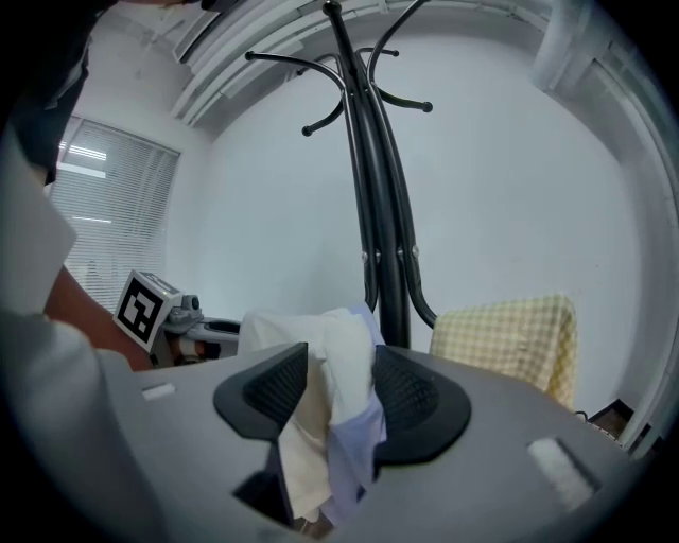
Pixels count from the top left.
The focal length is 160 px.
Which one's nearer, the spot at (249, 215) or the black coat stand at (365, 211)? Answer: black coat stand at (365, 211)
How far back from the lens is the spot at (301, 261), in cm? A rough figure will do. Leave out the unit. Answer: 69
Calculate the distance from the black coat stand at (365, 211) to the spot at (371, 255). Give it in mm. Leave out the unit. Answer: 45
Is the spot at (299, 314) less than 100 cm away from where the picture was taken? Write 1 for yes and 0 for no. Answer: 1
